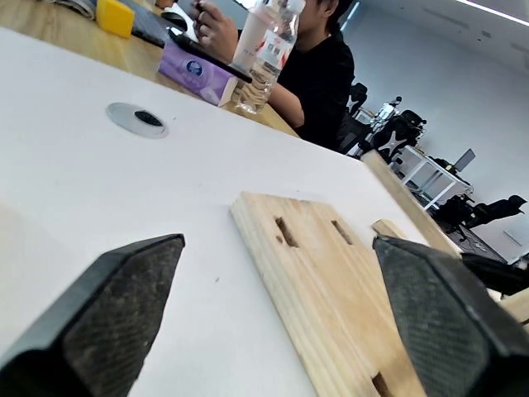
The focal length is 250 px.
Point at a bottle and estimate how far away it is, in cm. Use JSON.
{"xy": [279, 37], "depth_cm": 51.6}
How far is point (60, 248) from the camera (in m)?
0.140
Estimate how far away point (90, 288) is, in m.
0.055
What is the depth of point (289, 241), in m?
0.218
